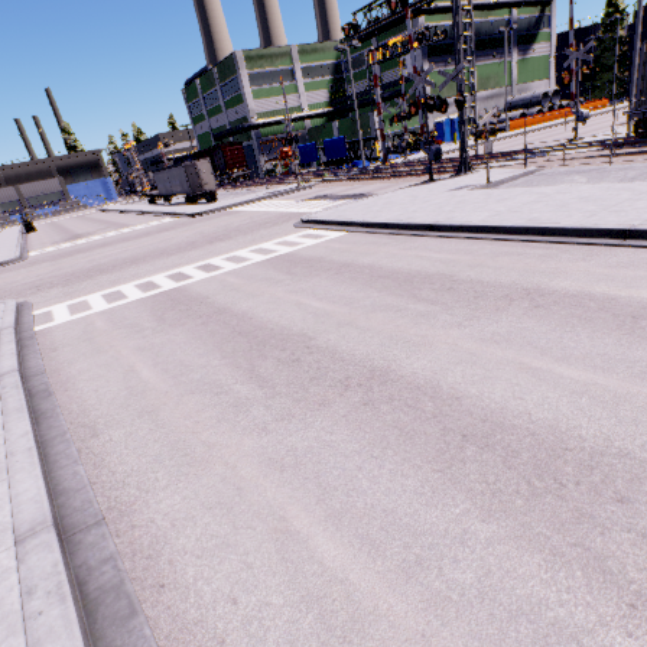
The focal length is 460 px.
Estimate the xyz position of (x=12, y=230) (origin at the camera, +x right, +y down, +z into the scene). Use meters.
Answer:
(-43.38, -12.58, 67.49)

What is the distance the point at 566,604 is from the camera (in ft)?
9.50

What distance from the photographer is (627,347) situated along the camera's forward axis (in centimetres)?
591

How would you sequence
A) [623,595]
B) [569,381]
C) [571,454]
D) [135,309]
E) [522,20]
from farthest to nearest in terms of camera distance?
1. [522,20]
2. [135,309]
3. [569,381]
4. [571,454]
5. [623,595]

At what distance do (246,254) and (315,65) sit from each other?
61.2m

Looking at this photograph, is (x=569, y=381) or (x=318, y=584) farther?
(x=569, y=381)

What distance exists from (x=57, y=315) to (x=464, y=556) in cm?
1405

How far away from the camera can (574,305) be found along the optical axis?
746cm

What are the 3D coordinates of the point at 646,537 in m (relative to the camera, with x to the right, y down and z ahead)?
(2.43, 1.61, 3.25)

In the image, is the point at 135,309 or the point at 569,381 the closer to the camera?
the point at 569,381

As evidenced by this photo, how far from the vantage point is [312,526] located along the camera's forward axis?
13.2 feet

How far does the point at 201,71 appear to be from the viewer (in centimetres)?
7592

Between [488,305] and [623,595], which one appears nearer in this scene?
[623,595]

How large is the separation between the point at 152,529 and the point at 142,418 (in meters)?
2.56

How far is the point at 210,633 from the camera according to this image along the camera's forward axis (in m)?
3.21

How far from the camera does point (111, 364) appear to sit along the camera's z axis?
357 inches

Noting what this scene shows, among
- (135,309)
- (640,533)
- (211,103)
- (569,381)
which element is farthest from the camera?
(211,103)

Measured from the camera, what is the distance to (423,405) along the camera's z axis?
556 centimetres

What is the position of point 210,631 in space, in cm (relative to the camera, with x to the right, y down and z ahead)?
(-84, 230, 322)

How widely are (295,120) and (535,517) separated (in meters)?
70.1

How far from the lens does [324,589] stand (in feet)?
11.1

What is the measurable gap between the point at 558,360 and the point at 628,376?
839 mm

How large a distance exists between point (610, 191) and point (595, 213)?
2.85 m
